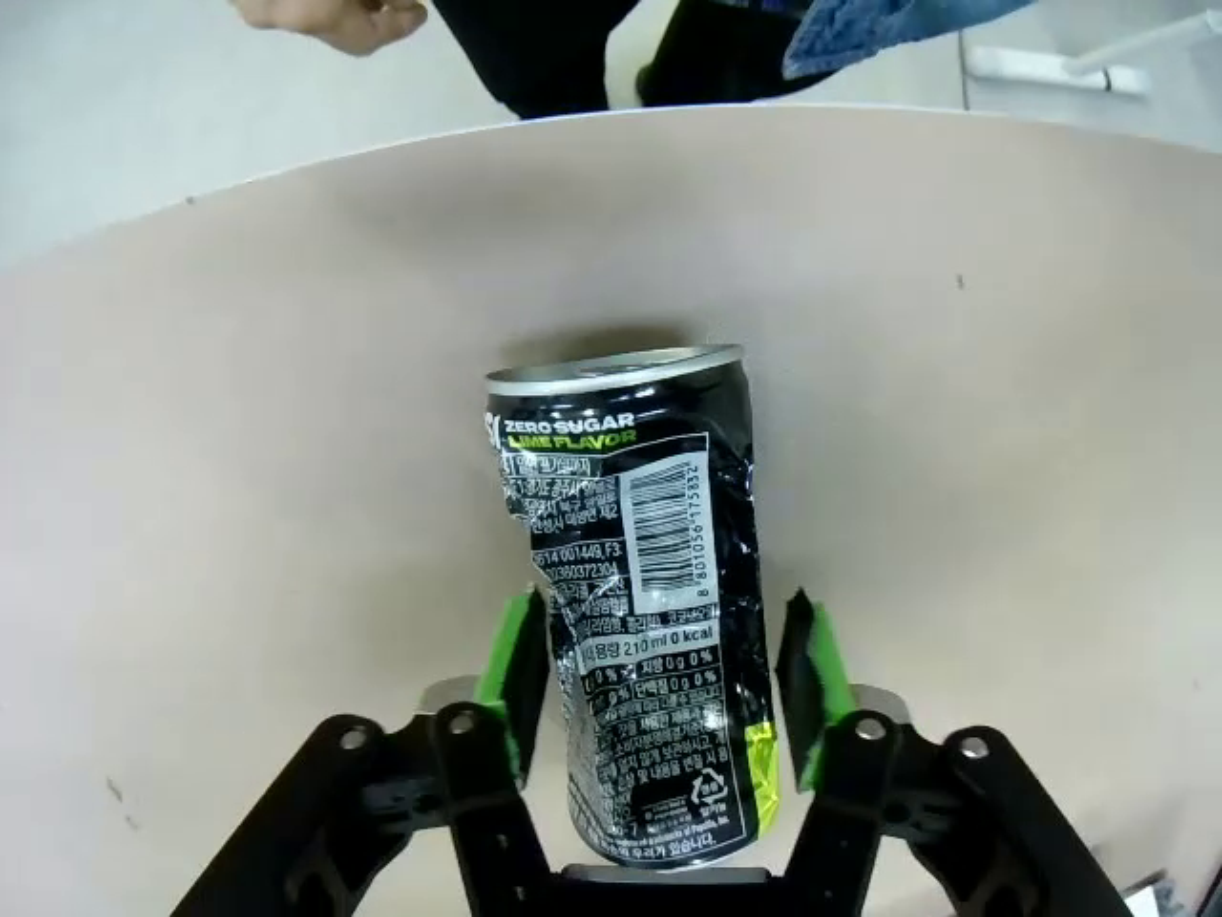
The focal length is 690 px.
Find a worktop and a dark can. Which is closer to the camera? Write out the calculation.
Worktop: at (231, 480), depth ≈ 15.9 cm
Dark can: at (640, 612), depth ≈ 12.8 cm
Compare the depths: 12.8 < 15.9
Closer to the camera: dark can
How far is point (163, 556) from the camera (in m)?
0.162
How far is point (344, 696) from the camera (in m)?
0.174
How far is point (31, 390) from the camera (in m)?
0.149
